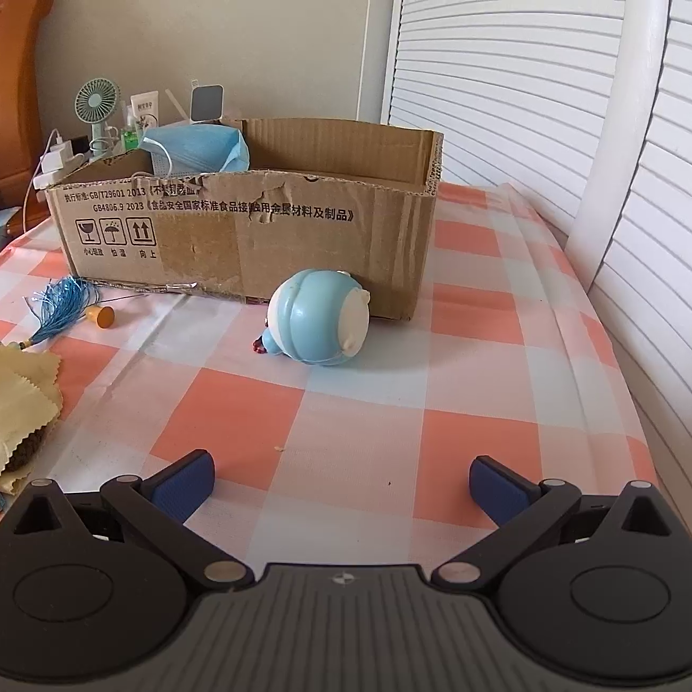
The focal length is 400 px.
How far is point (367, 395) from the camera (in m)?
0.184
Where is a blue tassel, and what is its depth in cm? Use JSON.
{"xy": [59, 309], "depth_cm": 22.0}
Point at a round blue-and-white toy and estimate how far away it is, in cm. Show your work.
Position in the image: (320, 325)
Edges: (269, 304), (368, 328)
Size in the image = sqrt((368 - 269)^2 + (328 - 304)^2) = 102 px
Physical size: about 4.7 cm
Distance from the camera = focal length * physical size / size in the image = 400 * 4.7 / 102 = 18.4 cm
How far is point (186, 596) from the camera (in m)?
0.048
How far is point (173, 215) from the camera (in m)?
0.194
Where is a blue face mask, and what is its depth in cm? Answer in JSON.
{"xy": [197, 149], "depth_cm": 30.3}
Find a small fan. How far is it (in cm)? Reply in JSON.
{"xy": [96, 107], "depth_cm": 56.8}
